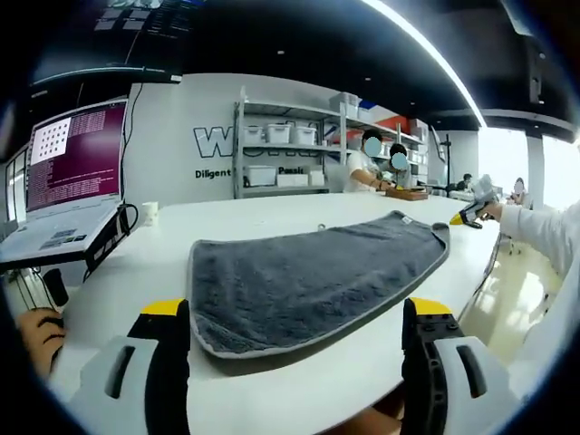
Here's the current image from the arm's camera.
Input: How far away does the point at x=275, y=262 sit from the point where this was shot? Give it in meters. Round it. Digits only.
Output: 0.4
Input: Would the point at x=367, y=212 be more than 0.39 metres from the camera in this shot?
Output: yes
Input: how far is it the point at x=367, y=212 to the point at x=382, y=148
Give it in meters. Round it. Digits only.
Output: 3.1
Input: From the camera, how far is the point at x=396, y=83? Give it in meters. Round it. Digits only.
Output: 2.6
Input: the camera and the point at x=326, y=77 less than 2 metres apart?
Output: no
